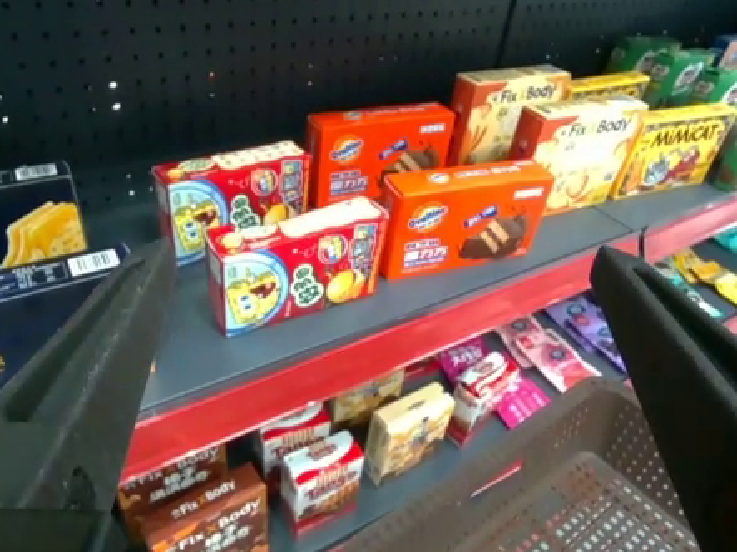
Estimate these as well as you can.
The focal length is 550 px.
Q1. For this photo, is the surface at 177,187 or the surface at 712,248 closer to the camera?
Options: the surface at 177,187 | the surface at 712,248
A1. the surface at 177,187

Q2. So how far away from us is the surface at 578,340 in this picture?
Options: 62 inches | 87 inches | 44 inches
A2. 44 inches

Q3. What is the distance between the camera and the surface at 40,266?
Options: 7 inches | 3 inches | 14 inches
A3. 14 inches

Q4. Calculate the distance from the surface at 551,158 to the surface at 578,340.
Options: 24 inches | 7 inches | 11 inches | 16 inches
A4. 24 inches

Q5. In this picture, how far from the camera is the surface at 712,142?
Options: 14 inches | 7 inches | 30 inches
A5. 30 inches

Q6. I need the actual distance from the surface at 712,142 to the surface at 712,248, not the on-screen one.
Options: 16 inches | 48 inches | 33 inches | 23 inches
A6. 33 inches

